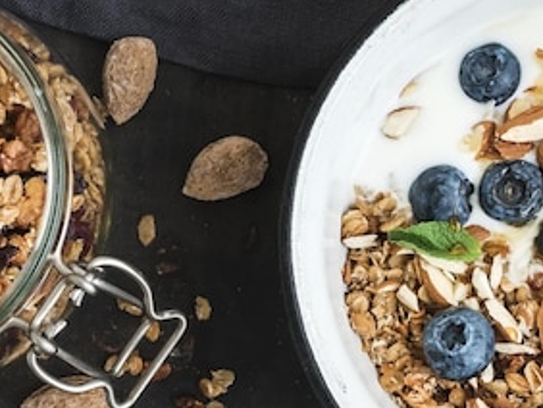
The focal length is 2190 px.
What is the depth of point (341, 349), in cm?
54.5
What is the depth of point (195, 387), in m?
0.583
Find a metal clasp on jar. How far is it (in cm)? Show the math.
Position in the image: (124, 355)
Edges: (16, 320), (174, 347)
Size in the image = √((174 − 16)² + (347 − 320)²) = 160 px
Physical size ≈ 3.9 cm
Distance = focal length × physical size ÷ size in the image = 2190 × 3.9 ÷ 160 = 53.4 cm
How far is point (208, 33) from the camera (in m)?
0.575
